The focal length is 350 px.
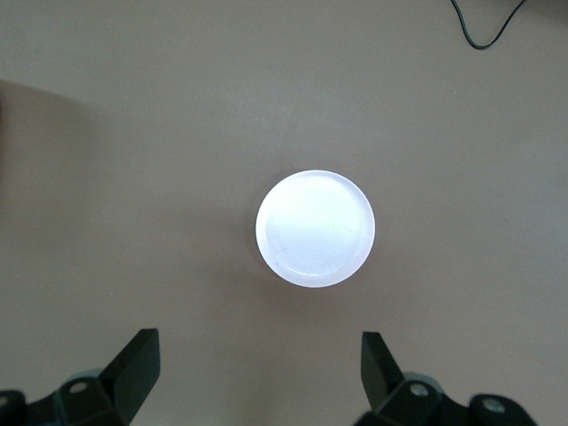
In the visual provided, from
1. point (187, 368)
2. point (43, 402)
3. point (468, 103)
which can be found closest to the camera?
point (43, 402)

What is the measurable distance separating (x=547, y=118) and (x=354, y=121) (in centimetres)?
30.1

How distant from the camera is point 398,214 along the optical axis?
1.810 ft

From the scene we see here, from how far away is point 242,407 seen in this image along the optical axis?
59.9 cm

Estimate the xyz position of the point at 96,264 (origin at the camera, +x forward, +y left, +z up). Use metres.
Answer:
(0.569, 0.311, -0.086)

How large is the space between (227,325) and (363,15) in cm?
53.4

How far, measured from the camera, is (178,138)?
0.54m

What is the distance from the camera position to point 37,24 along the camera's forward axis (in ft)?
1.71

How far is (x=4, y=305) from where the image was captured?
58.0 cm

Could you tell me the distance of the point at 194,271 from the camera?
569 mm

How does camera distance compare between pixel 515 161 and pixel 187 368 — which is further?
pixel 187 368

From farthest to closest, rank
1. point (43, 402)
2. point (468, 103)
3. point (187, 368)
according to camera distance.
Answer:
point (187, 368), point (468, 103), point (43, 402)

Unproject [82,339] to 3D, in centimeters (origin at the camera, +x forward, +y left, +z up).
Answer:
(58.6, 34.4, -21.7)

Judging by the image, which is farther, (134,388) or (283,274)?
(283,274)

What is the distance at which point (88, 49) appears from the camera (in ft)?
1.72

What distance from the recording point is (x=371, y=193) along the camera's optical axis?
0.55m

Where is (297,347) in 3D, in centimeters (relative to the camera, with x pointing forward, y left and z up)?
(58.3, -2.4, -22.9)

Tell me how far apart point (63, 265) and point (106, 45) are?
0.36 metres

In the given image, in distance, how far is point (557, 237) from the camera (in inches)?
21.79

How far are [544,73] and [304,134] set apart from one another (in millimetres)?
376

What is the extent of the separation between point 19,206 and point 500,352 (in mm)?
837

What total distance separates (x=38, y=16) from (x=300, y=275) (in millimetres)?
562
